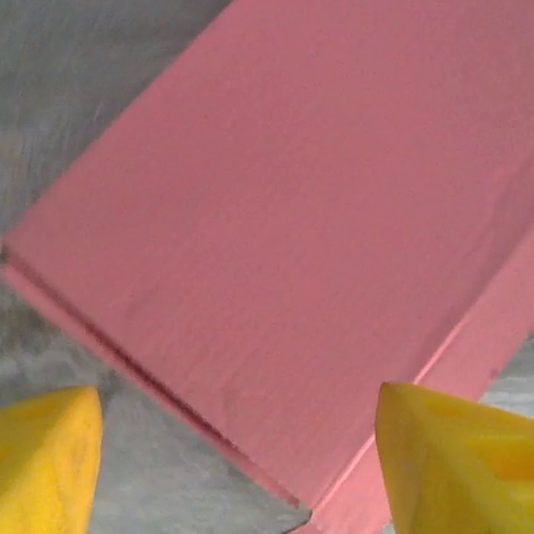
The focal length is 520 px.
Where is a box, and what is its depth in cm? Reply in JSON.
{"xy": [328, 191], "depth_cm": 17.1}
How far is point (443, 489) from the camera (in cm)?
6.5
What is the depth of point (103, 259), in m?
0.15
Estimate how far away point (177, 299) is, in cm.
15.9
